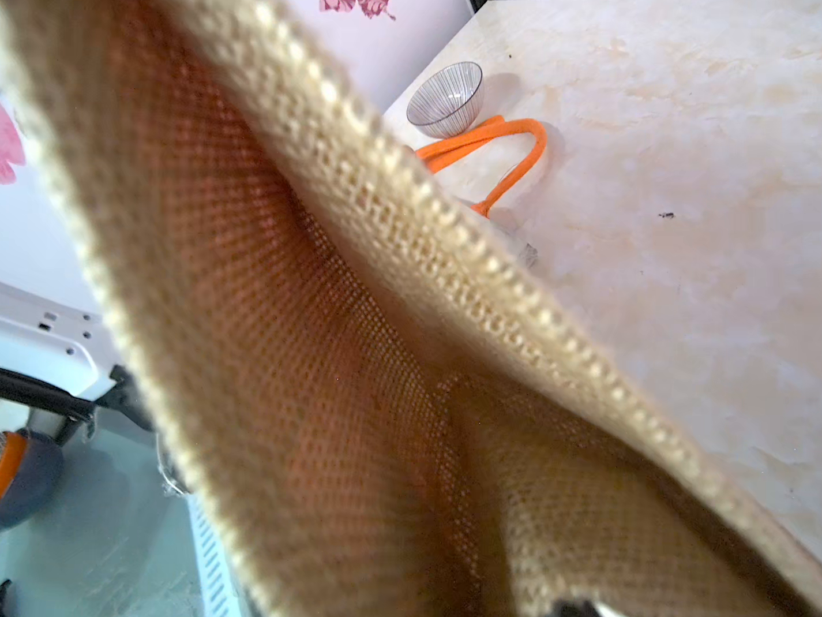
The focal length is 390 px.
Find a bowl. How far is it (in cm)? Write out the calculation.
Location: (435, 104)
Opposite edges: (422, 132), (479, 66)
Apparent span = √((479 − 422)² + (132 − 66)²) = 87 px
Actual span ≈ 12.1 cm
Depth = focal length × actual span ÷ apparent span = 390 × 12.1 ÷ 87 = 54.2 cm
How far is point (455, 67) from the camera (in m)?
0.554
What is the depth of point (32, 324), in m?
0.322
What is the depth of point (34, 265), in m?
0.570
